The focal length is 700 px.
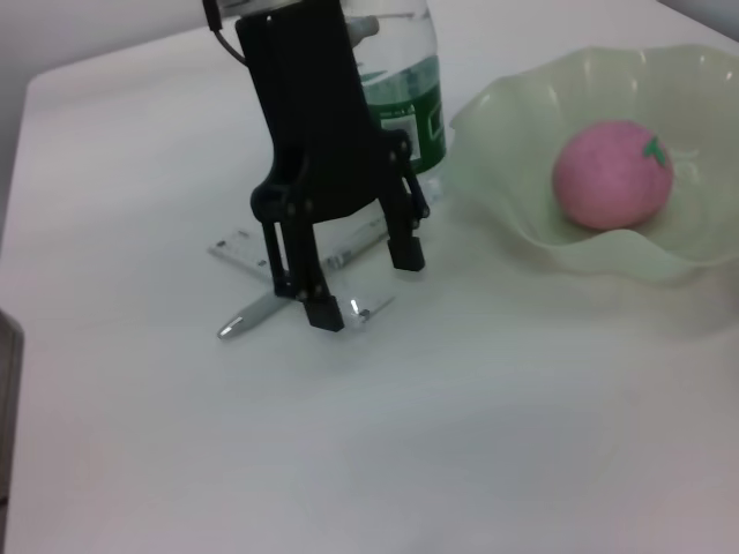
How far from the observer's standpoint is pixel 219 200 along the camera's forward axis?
51.5 centimetres

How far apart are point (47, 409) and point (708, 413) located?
0.334 m

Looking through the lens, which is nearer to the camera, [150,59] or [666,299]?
[666,299]

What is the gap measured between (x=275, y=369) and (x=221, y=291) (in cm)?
8.2

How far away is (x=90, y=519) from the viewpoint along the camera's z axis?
1.071ft

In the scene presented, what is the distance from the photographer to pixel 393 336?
38.3 centimetres

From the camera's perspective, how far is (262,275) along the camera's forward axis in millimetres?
438

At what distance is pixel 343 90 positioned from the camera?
319 mm

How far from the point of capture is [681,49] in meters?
0.454

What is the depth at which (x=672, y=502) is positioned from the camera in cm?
28.9

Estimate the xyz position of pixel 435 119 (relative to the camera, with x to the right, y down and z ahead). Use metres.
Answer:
(0.036, -0.099, 0.434)

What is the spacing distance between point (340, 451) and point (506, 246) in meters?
0.168

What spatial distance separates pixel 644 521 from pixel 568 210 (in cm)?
18.4

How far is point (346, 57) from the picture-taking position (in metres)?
0.316

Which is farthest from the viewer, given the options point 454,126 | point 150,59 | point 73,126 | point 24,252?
point 150,59

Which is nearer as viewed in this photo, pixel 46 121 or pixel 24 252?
pixel 24 252

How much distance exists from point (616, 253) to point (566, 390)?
72 mm

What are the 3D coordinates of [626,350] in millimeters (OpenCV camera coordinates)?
(124, 36, 351)

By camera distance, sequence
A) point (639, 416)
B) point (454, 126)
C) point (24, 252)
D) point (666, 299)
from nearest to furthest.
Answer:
point (639, 416), point (666, 299), point (454, 126), point (24, 252)

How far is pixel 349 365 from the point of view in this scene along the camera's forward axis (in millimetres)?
373

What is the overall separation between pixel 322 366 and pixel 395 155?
0.388 ft

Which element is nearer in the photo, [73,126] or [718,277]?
[718,277]

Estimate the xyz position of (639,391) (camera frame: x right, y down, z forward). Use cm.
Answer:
(12.3, 5.3, 33.1)
